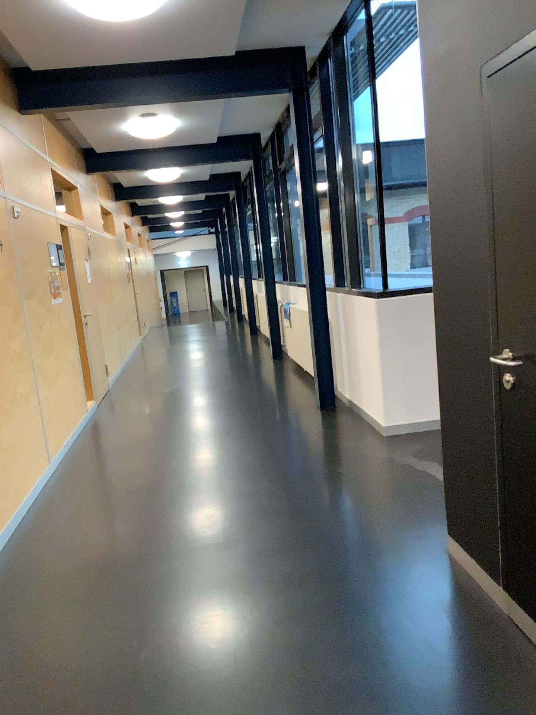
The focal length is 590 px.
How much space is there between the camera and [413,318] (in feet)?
14.5

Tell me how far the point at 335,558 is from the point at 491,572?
2.48 ft

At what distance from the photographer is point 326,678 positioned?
202cm

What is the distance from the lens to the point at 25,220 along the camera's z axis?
4422mm

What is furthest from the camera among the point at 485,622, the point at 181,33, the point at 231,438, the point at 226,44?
the point at 231,438

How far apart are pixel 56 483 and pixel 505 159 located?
3580 mm

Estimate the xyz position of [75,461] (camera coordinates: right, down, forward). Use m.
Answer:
(-1.50, 0.87, 4.64)

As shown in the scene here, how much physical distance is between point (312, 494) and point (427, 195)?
1947 mm

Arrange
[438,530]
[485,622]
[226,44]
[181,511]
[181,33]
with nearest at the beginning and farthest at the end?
[485,622], [438,530], [181,511], [181,33], [226,44]

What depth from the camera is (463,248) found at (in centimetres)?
232

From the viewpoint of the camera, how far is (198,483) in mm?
3990

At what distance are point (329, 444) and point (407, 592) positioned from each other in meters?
2.12

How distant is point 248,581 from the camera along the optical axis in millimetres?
2693

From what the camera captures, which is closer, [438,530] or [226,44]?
[438,530]

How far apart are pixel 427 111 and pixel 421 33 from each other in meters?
0.36

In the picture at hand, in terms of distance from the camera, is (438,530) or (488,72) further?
(438,530)

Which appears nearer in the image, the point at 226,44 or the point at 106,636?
the point at 106,636

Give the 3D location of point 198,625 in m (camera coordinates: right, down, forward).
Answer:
(-0.28, 1.11, 2.39)

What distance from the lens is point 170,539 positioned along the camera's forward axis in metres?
3.19

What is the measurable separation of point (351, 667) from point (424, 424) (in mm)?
2671

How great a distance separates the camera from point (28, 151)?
4609mm

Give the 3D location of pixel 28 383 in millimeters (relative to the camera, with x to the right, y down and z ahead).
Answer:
(-1642, 227, 4070)

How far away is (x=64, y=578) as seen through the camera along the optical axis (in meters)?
2.88
